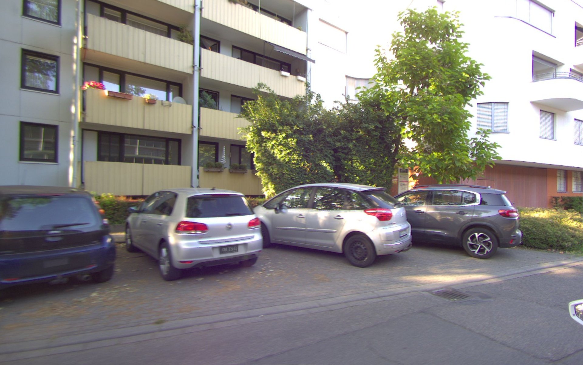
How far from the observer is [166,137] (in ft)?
49.9

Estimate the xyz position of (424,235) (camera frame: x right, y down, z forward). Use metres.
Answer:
(3.40, 1.26, 7.80)

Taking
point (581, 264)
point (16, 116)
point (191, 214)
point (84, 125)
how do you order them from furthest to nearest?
point (84, 125), point (16, 116), point (581, 264), point (191, 214)

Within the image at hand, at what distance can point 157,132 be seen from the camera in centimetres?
1487

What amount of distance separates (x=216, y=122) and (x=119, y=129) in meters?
4.43

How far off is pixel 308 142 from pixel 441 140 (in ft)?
21.5

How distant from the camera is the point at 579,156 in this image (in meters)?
19.7

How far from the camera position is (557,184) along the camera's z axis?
21.7 metres

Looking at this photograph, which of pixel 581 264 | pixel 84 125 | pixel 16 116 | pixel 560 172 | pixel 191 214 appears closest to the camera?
pixel 191 214

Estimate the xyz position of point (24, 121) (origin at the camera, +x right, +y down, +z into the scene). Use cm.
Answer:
(-1199, -272, 1331)

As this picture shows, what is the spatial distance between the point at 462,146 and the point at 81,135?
16839 millimetres

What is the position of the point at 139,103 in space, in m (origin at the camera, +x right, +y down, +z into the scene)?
(-6.56, -3.32, 12.72)

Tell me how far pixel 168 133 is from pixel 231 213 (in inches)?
465

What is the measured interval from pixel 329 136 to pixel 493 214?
661cm

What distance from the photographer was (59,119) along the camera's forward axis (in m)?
12.4

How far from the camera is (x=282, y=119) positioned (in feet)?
37.5

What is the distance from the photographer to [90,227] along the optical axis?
14.5 ft

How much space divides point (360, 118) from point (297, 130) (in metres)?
3.06

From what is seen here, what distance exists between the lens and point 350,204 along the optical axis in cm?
633

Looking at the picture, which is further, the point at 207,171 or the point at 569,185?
the point at 569,185

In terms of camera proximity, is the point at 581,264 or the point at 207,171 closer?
the point at 581,264

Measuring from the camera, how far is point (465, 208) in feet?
23.9

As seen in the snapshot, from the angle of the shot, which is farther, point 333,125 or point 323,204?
point 333,125
